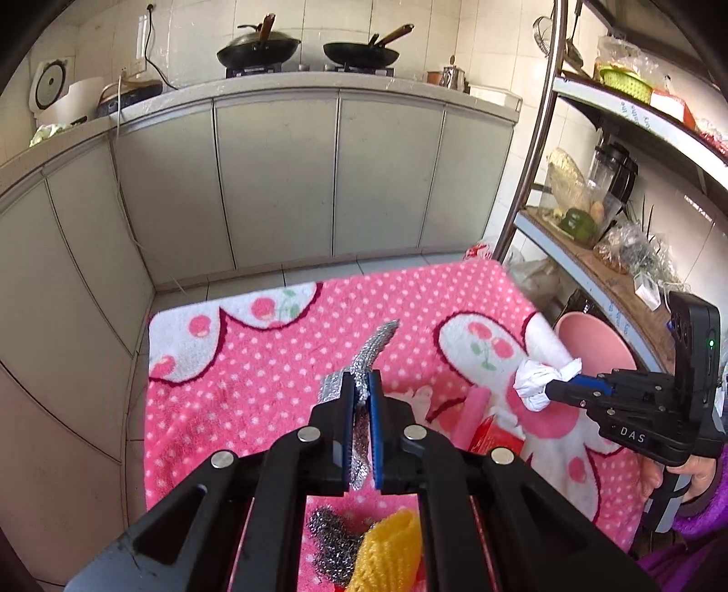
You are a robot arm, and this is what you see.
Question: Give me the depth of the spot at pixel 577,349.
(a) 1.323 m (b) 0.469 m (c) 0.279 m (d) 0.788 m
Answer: (b)

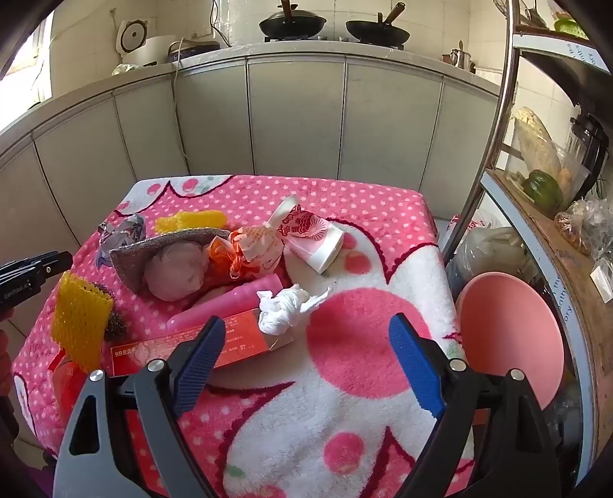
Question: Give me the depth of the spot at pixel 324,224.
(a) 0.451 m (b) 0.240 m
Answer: (b)

